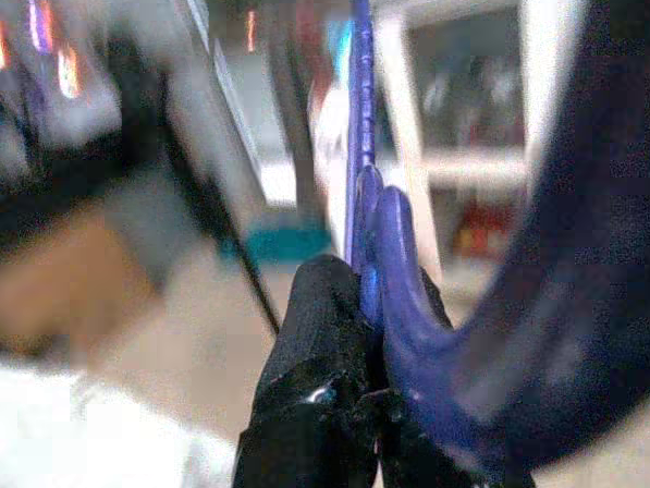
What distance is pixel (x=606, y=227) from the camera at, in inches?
1.8 inches
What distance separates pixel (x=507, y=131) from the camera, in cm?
96.7 centimeters
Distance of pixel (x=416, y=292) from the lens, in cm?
7.1 centimeters
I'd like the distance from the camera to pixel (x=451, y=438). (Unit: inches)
2.4 inches
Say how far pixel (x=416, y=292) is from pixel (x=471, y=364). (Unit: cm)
1.4 centimeters
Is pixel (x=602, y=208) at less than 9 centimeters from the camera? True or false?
true
